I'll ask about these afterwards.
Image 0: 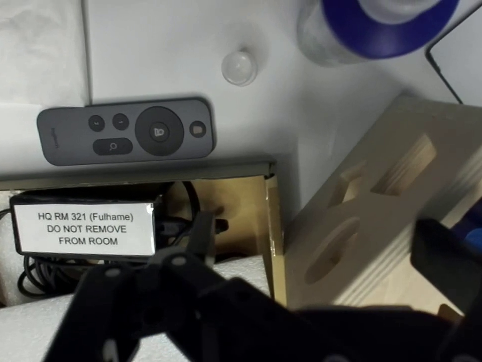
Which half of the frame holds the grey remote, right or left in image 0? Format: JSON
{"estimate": "left"}
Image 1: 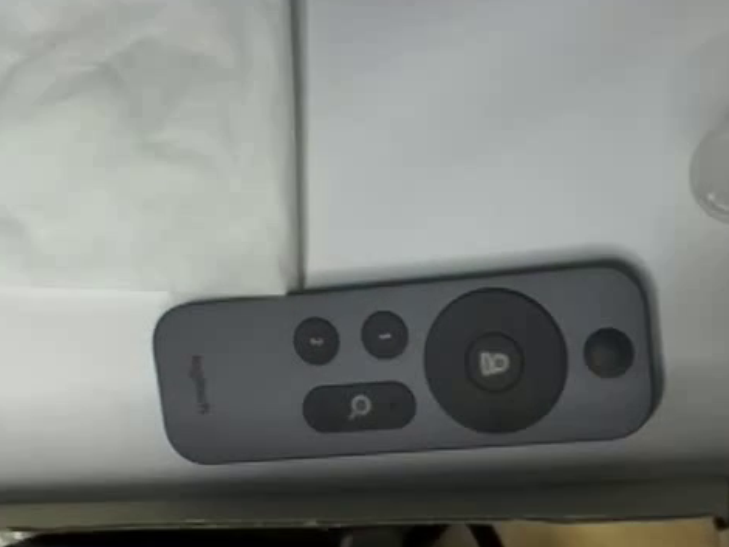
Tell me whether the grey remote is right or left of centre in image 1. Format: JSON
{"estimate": "right"}
